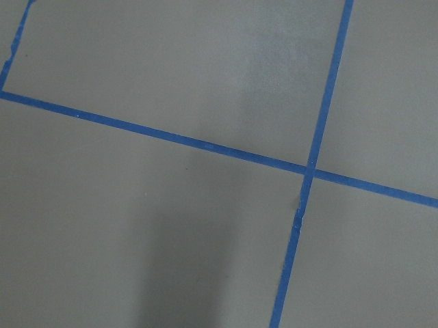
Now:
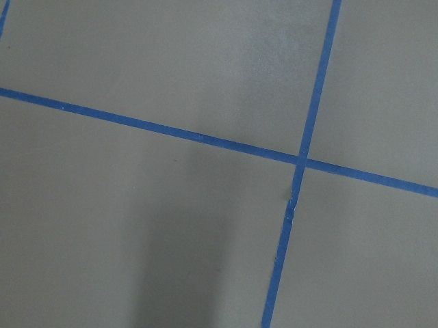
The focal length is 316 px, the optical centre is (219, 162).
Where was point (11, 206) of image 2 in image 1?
[26, 210]
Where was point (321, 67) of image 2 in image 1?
[329, 80]
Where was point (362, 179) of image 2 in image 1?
[368, 190]
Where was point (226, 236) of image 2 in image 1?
[235, 243]
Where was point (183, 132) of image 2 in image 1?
[194, 141]
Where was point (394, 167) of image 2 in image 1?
[400, 179]
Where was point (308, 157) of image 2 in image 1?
[316, 168]
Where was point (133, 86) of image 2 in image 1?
[146, 95]
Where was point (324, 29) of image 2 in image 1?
[333, 43]
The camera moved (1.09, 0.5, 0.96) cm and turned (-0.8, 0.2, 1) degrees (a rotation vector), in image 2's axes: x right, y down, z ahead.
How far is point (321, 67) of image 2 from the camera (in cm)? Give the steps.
In image 1: (329, 80)
Lens distortion: small
With the camera's turn undone = (329, 80) rotated by (0.8, -0.2, -1) degrees = (327, 73)
Shift in x = 327 - 321 = 6 px, too small to triangulate
Depth ≈ 37.4 cm
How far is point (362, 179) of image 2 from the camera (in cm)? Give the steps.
In image 1: (368, 190)
Lens distortion: small
With the camera's turn undone = (368, 190) rotated by (0.8, -0.2, -1) degrees = (367, 183)
Shift in x = 367 - 362 = 5 px, too small to triangulate
Depth ≈ 35.6 cm
